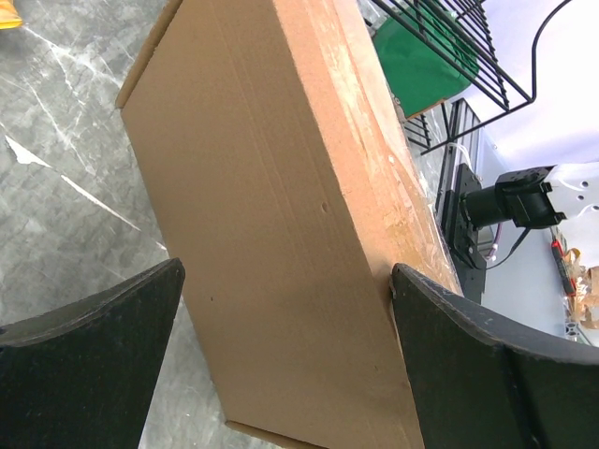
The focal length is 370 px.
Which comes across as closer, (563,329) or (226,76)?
(226,76)

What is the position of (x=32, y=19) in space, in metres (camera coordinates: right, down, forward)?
(-0.191, -0.150, 0.261)

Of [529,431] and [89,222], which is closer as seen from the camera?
[529,431]

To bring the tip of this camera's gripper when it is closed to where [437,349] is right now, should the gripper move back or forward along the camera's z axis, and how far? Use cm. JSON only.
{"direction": "back", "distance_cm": 5.2}

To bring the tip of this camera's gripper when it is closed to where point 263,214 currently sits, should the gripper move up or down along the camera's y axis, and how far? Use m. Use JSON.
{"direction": "up", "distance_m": 0.024}

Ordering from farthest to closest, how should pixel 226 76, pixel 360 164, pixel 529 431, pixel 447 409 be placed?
1. pixel 226 76
2. pixel 360 164
3. pixel 447 409
4. pixel 529 431

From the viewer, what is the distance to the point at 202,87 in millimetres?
197

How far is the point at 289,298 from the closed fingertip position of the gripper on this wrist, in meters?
0.038

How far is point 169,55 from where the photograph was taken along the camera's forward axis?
0.703ft

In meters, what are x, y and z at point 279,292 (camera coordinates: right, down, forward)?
(-0.010, 0.033, 0.188)

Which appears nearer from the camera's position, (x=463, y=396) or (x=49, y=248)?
(x=463, y=396)

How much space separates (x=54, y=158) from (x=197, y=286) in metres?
0.131

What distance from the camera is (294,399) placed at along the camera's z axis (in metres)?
0.200

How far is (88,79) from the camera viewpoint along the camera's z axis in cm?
27.6

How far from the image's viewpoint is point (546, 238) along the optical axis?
910mm

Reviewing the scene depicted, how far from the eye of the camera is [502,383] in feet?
0.219

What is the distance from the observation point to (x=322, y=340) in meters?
0.171

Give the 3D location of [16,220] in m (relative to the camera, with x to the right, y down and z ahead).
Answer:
(-0.175, -0.004, 0.225)

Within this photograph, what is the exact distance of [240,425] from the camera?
0.260 metres

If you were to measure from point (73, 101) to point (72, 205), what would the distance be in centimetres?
8.0

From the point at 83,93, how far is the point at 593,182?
562 mm

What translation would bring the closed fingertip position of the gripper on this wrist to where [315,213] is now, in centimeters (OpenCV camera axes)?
(1.3, -2.3, 0.7)

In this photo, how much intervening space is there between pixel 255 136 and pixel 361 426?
14.3cm

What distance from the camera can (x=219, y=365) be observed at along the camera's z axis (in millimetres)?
262

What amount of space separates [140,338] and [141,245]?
174 mm

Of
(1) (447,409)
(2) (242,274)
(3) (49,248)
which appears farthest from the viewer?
(3) (49,248)

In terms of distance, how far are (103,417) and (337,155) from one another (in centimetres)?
11.6
